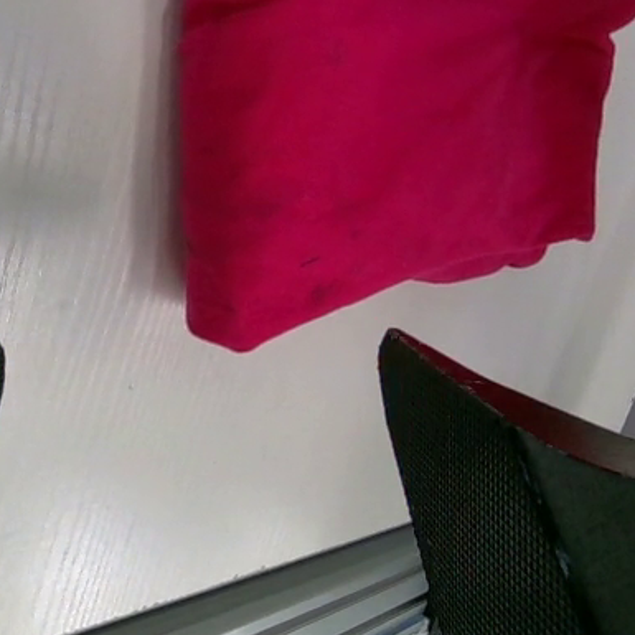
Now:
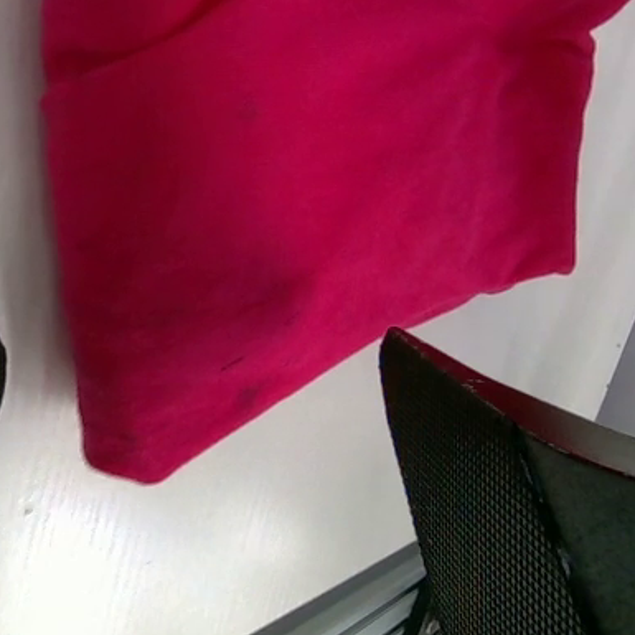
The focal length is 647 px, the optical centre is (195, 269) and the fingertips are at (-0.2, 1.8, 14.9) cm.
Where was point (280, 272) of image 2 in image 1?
[350, 194]
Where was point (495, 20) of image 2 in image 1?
[525, 16]
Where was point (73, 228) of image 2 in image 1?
[198, 137]
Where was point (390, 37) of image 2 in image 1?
[439, 20]
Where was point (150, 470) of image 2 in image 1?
[243, 340]
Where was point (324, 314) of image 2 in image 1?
[381, 237]
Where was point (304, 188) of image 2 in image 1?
[367, 133]
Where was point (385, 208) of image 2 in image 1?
[429, 160]
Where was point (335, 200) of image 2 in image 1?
[390, 146]
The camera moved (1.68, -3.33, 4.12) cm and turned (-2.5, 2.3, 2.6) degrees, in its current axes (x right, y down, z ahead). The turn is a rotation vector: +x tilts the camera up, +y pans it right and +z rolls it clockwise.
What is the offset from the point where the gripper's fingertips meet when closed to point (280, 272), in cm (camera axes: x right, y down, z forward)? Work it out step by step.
Same point in image 1: (350, 194)
Lens distortion: small
Corrected for the turn = (350, 194) rotated by (2.5, -2.3, -2.6) degrees = (319, 160)
Disparity in y = 160 - 272 = -112 px
Pixels from centre = 160 - 269 = -109 px
Depth = (focal length * move down - pixels from centre * move ahead) / disparity = (647 * (-3.33) - (-109) * 4.12) / (-112) = (-2154.51 - (-449.08)) / (-112) = -1705.43 / (-112) = 15.2 cm
Right of the camera = (x - centre x) * depth / focal length = (280 - 195) * 15.2 / 647 = 2.0 cm
Down from the camera = (y - centre y) * depth / focal length = (272 - 269) * 15.2 / 647 = 0.1 cm
From the fingertips = (right, down, depth) - fingertips = (2.0, 0.1, 15.2) - (-0.2, 1.8, 14.9) = (2.2, -1.7, 0.3) cm
If I closed now, would that point be between the fingertips? maybe
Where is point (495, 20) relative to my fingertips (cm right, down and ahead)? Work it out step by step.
Same point in image 1: (525, 16)
Lens distortion: small
Corrected for the turn = (525, 16) rotated by (2.5, -2.3, -2.6) degrees = (486, -26)
Disparity in y = -26 - 20 = -46 px
Pixels from centre = -26 - 269 = -295 px
Depth = (focal length * move down - pixels from centre * move ahead) / disparity = (647 * (-3.33) - (-295) * 4.12) / (-46) = (-2154.51 - (-1215.4)) / (-46) = -939.11 / (-46) = 20.4 cm
Right of the camera ~ 9.6 cm
Down from the camera ~ -8.0 cm
From the fingertips = (right, down, depth) - fingertips = (9.6, -8.0, 20.4) - (-0.2, 1.8, 14.9) = (9.8, -9.8, 5.5) cm
If I closed now, would that point be between the fingertips? no
